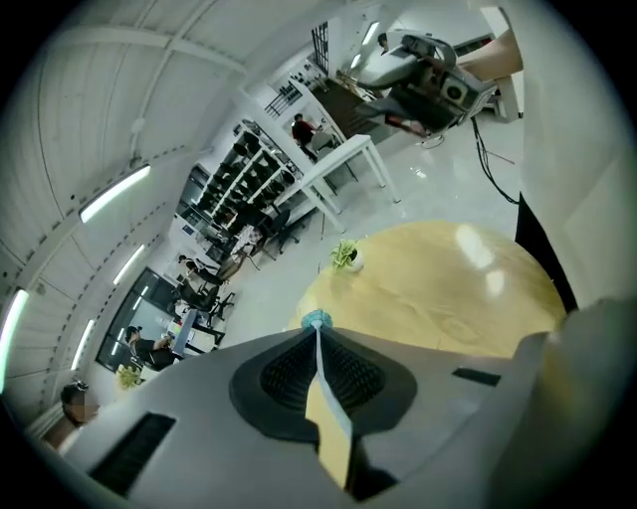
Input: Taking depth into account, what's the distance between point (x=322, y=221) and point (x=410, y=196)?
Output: About 1.37m
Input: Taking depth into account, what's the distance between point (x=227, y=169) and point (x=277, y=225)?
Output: About 1.39m
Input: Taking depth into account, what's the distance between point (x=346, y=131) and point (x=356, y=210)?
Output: About 3.57m
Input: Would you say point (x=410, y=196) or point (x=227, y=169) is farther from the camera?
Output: Point (x=227, y=169)
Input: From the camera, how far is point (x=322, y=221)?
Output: About 2.46m
